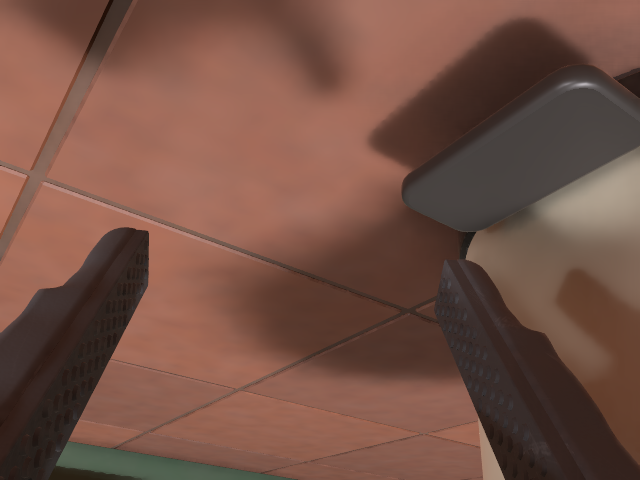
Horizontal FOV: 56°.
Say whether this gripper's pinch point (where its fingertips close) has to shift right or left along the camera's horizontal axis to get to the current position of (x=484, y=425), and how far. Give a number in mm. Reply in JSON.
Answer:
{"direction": "right", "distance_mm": 41}

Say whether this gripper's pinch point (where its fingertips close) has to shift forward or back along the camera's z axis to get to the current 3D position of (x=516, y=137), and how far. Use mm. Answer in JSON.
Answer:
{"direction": "forward", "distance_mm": 53}

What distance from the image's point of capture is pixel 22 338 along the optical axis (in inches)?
4.22

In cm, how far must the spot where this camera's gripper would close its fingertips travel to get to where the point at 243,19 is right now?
11.8

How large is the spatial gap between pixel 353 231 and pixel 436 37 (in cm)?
15.0

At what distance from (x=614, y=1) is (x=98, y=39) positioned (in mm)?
202

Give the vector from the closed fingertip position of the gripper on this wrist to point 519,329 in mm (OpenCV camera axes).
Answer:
(50, 11, -36)

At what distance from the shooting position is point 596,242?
23.0cm

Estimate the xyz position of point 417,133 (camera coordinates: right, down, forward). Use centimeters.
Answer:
(4.6, -5.1, 28.7)

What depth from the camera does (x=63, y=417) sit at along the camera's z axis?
10.3 centimetres

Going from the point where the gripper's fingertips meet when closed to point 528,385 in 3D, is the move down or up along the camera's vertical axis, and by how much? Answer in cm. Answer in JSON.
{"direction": "down", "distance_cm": 1.9}

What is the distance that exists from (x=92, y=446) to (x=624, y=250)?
92.5 centimetres

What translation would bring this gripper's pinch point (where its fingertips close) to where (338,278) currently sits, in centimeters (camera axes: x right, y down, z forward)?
(1.9, 1.8, 25.1)

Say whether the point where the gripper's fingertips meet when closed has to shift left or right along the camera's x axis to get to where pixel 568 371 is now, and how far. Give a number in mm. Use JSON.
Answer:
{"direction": "right", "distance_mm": 56}

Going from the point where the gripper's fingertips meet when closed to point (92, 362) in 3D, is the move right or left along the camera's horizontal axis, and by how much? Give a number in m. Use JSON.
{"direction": "left", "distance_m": 0.038}

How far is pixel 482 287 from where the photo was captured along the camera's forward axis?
15.1cm

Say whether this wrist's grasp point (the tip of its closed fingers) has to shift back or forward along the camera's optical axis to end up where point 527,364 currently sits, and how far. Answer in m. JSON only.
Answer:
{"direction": "back", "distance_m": 0.049}

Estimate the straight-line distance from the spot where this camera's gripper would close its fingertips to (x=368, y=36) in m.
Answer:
0.12

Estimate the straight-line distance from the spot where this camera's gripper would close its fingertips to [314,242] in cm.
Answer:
21.1

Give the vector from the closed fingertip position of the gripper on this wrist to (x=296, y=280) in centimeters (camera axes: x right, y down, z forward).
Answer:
(-1.0, 2.0, 25.7)
